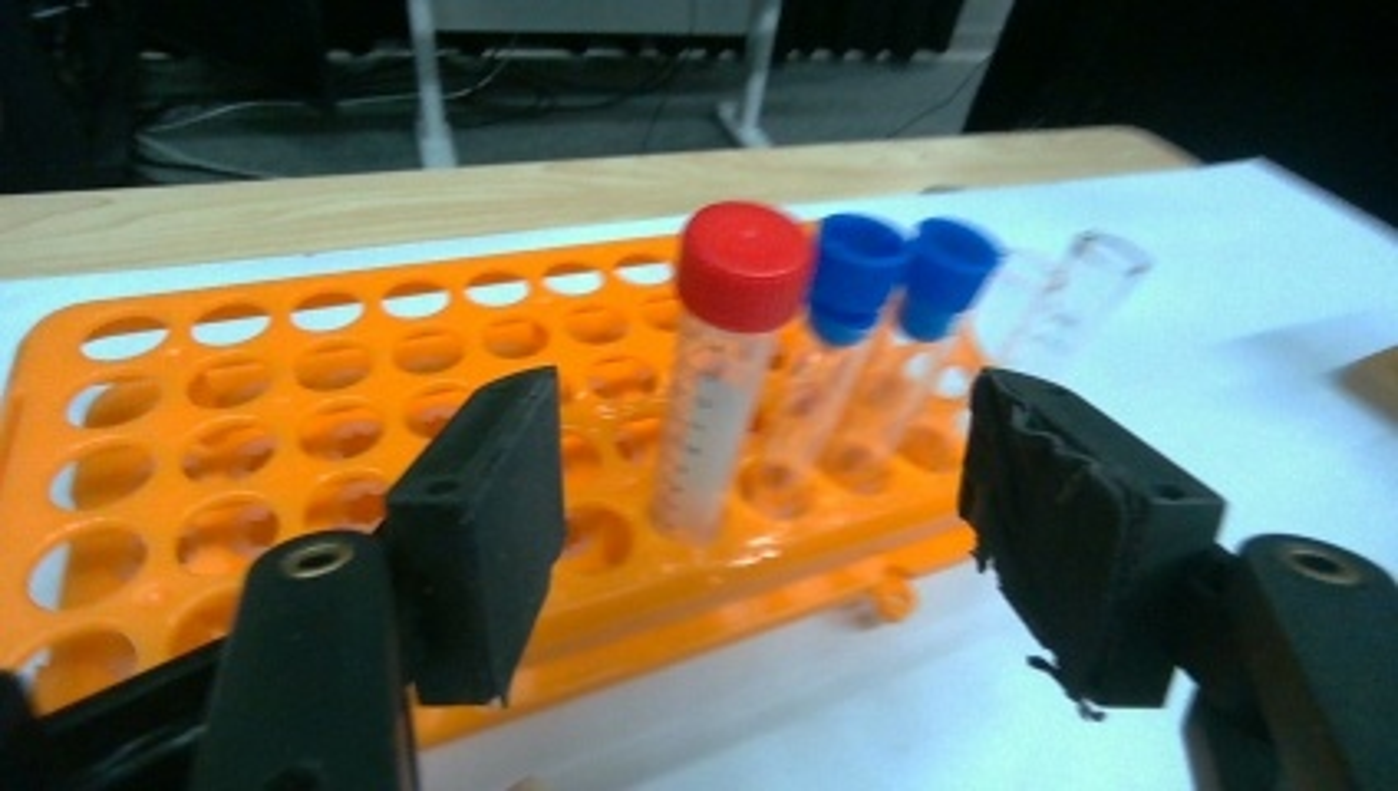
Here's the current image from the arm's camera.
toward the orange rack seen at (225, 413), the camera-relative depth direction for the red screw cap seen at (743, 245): farther
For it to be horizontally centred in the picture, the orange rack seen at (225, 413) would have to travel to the right.
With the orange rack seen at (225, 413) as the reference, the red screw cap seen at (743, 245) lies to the right in the picture.
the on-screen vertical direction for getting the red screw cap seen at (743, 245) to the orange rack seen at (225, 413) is down
